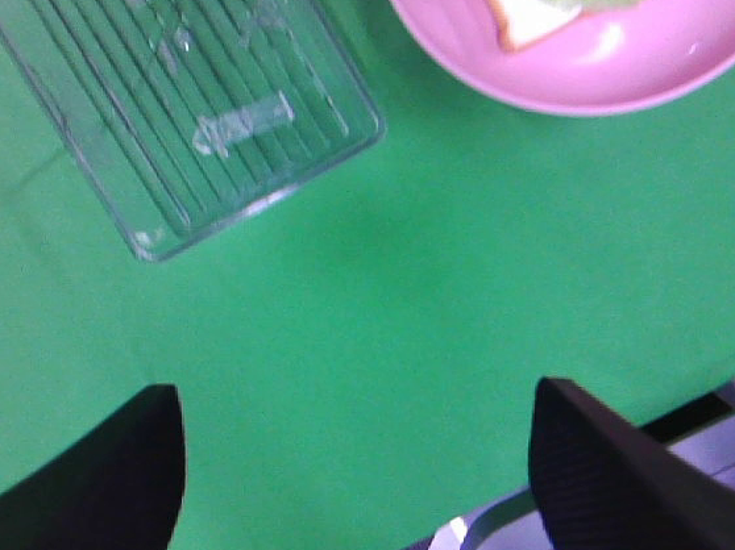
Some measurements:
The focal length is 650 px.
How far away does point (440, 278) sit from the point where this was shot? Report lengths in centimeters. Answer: 35.3
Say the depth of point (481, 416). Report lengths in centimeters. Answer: 36.3
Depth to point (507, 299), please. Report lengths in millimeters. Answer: 355
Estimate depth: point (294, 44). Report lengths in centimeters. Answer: 33.7
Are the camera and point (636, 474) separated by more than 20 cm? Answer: no
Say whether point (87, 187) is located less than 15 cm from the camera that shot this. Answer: no
